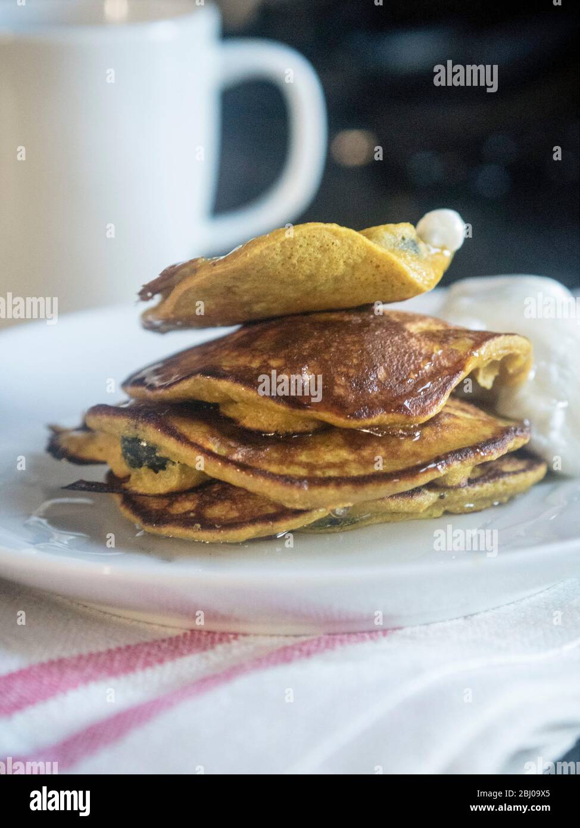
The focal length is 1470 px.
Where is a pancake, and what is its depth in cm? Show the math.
Location: (308, 454)
Edges: (61, 441), (520, 445)
Size in the image = sqrt((520 - 61)**2 + (445 - 441)**2) = 459 px
Actual size ~ 8.8 cm
Distance from the camera = focal length * actual size / size in the image = 1470 * 8.8 / 459 = 28.2 cm
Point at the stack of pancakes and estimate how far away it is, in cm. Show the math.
Location: (309, 397)
Edges: (53, 430), (529, 369)
Size in the image = sqrt((529 - 53)**2 + (430 - 369)**2) = 480 px
Actual size ~ 9.3 cm
Distance from the camera = focal length * actual size / size in the image = 1470 * 9.3 / 480 = 28.5 cm
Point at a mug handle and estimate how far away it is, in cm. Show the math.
Location: (299, 139)
Edges: (267, 230), (286, 46)
Size in the image = sqrt((286 - 267)**2 + (230 - 46)**2) = 185 px
Actual size ~ 6.5 cm
Distance from the camera = focal length * actual size / size in the image = 1470 * 6.5 / 185 = 51.6 cm
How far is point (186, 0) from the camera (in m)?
0.482
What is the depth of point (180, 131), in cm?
46.7
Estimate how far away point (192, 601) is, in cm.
25.9
